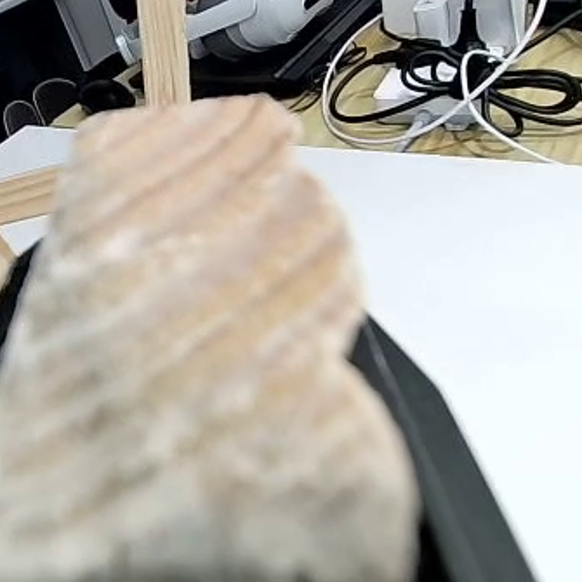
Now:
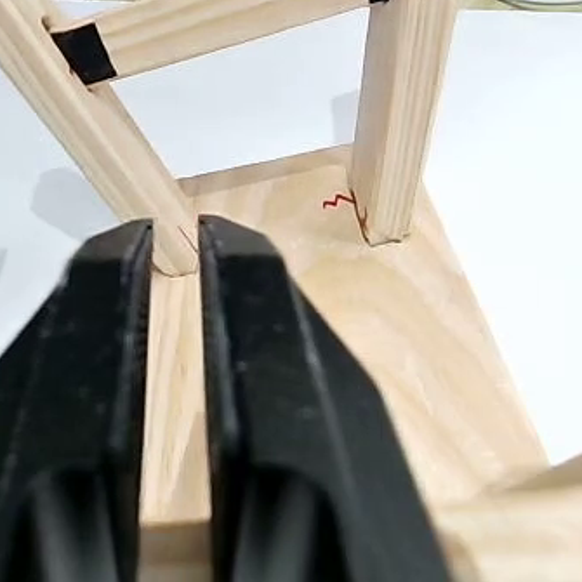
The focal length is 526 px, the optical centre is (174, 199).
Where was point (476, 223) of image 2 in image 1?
hidden
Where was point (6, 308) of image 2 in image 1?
out of view
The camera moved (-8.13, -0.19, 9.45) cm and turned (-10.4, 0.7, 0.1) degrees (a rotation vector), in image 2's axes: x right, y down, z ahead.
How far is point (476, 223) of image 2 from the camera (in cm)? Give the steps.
Same point in image 1: hidden, so can't triangulate
Depth by eye: about 22.4 cm
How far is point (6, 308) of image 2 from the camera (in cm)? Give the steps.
Same point in image 1: out of view, so can't triangulate
Depth by eye: about 28.2 cm
